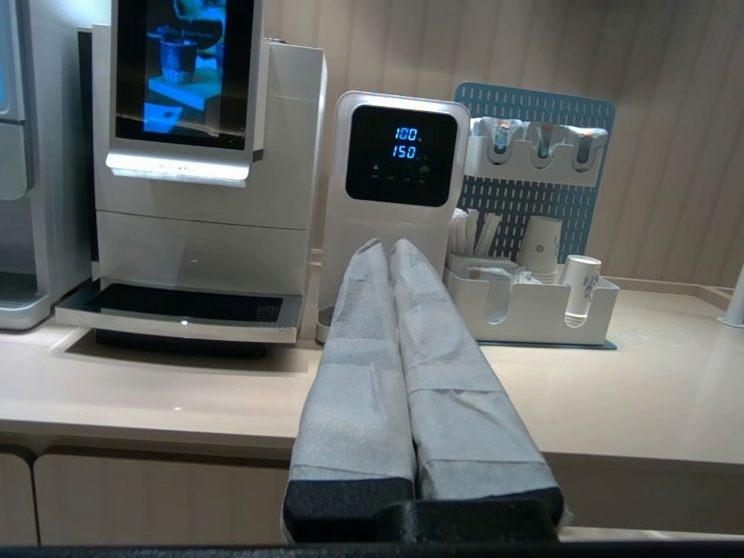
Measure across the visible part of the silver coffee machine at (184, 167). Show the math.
Actual span ≈ 29.5 cm
Endpoints: (94, 158), (315, 180)
Span in the image = sqrt((315 - 94)^2 + (180 - 158)^2) = 222 px
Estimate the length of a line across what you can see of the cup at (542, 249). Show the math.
Actual span ≈ 5.9 cm
Endpoints: (521, 247), (558, 251)
Span in the image = sqrt((558 - 521)^2 + (251 - 247)^2) = 37 px
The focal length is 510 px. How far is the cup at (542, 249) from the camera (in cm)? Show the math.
Distance from the camera = focal length * actual span / span in the image = 510 * 5.9 / 37 = 81.3 cm
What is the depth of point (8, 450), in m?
0.506
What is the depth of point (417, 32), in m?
1.039
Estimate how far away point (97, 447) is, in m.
0.517
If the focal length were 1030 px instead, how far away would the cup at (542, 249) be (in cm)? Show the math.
Distance from the camera = focal length * actual span / span in the image = 1030 * 5.9 / 37 = 164.2 cm
